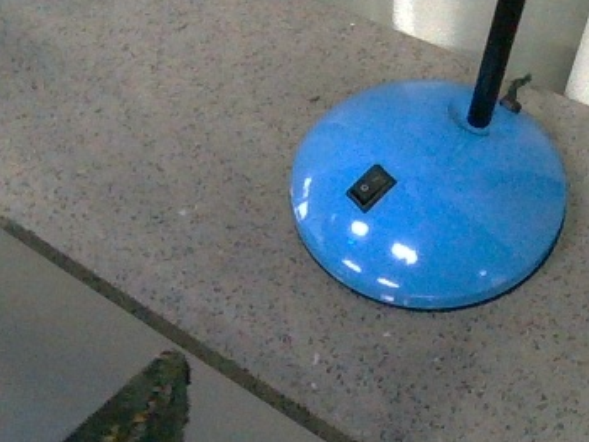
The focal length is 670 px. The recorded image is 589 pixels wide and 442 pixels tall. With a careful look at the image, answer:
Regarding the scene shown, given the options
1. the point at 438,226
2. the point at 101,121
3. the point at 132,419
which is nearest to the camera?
the point at 132,419

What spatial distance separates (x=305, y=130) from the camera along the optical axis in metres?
0.38

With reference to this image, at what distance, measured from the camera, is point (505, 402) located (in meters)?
0.28

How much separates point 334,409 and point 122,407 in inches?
8.46

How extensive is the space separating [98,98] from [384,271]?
0.21m

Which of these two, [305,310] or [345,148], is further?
[345,148]

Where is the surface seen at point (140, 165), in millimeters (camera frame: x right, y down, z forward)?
(-85, -31, 377)

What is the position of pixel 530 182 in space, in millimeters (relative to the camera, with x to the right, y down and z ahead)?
(116, -19, 323)

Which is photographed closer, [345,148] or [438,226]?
[438,226]

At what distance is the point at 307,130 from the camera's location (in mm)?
379

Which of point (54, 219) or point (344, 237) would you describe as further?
point (54, 219)

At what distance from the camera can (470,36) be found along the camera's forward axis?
0.40m

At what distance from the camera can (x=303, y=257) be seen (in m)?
0.33

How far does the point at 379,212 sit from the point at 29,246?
0.591ft

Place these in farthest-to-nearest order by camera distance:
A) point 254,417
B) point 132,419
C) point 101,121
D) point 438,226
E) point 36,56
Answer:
1. point 36,56
2. point 101,121
3. point 438,226
4. point 254,417
5. point 132,419

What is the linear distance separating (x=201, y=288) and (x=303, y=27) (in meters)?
0.19

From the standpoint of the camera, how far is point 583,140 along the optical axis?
1.165 feet

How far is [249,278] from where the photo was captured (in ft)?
1.08

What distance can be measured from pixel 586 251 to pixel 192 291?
0.629ft

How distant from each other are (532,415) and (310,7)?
291mm

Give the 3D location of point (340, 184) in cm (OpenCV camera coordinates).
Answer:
(2.3, -1.8, 32.6)

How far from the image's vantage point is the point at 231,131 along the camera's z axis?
1.260 ft

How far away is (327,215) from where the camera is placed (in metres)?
0.32
